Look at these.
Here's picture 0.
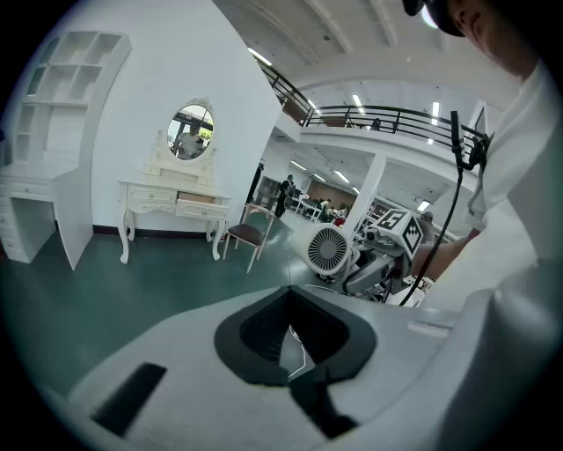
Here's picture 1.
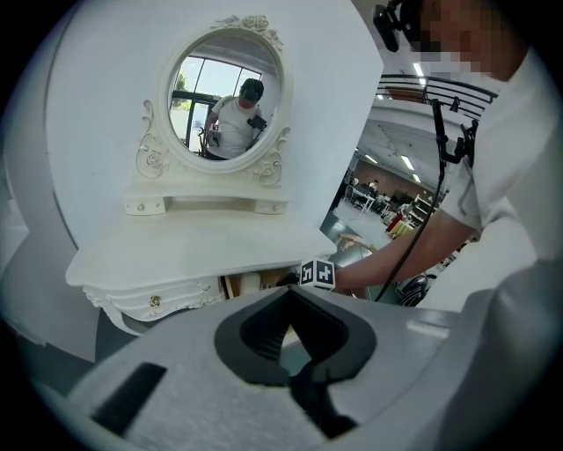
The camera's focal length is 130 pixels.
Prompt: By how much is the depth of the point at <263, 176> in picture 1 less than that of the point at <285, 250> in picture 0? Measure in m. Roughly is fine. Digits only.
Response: 1.8

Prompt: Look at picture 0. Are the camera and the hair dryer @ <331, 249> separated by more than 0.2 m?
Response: Nope.

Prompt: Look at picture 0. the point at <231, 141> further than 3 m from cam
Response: Nope.

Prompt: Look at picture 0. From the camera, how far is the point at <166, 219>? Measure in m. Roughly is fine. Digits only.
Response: 1.3

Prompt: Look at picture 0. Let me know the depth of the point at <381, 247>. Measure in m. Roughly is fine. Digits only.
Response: 0.2

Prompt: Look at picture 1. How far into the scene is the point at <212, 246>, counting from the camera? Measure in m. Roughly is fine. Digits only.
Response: 0.4

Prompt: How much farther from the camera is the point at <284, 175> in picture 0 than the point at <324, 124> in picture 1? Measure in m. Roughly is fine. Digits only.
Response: 4.2

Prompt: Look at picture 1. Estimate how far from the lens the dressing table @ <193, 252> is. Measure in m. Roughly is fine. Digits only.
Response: 0.3

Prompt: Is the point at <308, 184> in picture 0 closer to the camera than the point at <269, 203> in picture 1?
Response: Nope.

